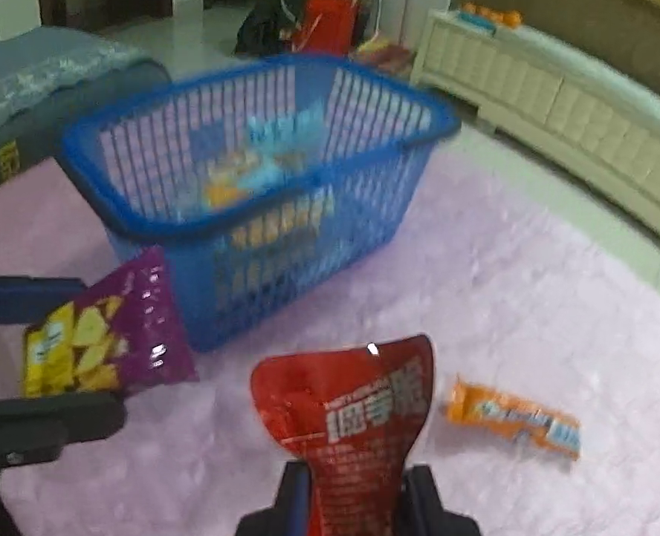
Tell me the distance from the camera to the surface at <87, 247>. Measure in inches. 15.2
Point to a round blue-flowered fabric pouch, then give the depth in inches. Not in this picture.
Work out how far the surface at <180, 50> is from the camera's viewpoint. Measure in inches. 77.0
